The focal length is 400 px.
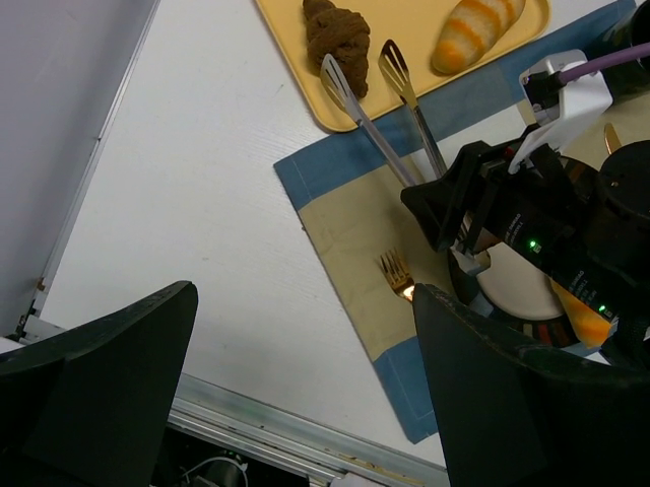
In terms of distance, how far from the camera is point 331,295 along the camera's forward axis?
46.7 cm

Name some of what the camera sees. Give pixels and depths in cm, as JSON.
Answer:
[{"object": "yellow tray", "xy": [415, 18], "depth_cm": 46.6}, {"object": "dark brown chunk", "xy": [340, 37], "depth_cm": 41.8}, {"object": "plate", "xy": [507, 299], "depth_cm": 46.3}, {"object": "striped golden roll", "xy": [476, 29], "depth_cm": 43.4}]

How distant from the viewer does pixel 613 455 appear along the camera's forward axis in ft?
0.186

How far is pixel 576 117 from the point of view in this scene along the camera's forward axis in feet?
0.825

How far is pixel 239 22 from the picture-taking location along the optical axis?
1.516ft

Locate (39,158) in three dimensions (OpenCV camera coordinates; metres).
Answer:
(-0.294, -0.094, 0.417)

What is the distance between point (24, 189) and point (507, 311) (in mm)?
547

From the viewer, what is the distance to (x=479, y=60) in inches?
18.34

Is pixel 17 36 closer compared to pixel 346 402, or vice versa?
pixel 17 36

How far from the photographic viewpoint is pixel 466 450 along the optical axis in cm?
10.1

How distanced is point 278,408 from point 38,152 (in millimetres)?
385

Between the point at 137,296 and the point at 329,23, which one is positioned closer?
the point at 329,23

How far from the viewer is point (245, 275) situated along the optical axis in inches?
18.30

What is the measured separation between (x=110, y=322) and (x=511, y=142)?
0.292 metres

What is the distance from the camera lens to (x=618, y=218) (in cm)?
20.6

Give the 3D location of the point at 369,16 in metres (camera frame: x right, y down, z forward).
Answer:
(0.061, -0.271, 0.465)

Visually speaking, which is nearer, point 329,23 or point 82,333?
point 82,333

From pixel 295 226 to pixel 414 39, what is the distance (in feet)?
0.861
